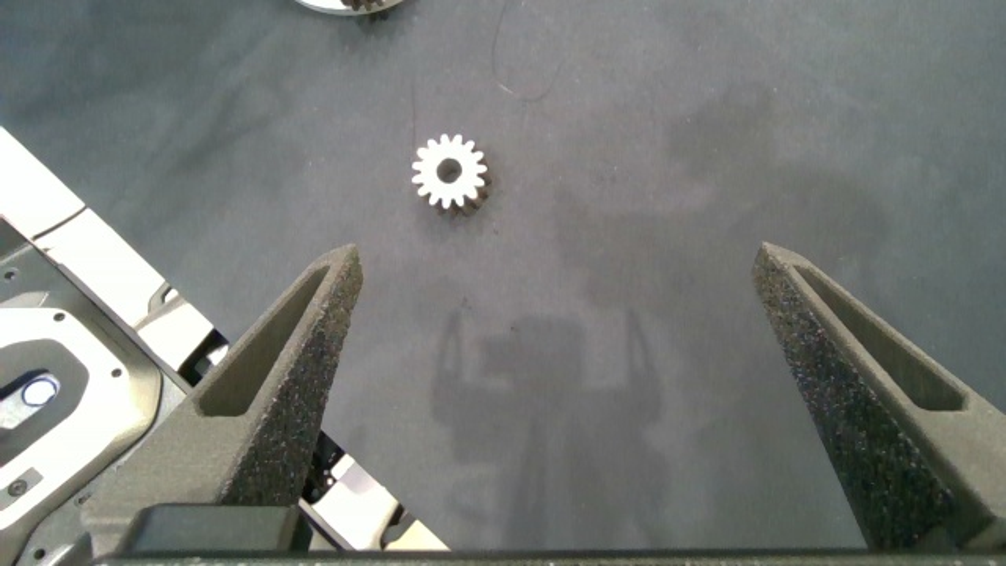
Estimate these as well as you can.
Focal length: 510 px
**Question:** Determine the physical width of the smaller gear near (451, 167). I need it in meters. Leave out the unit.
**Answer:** 0.040

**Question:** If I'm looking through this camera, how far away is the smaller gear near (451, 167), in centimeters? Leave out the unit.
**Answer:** 29.3

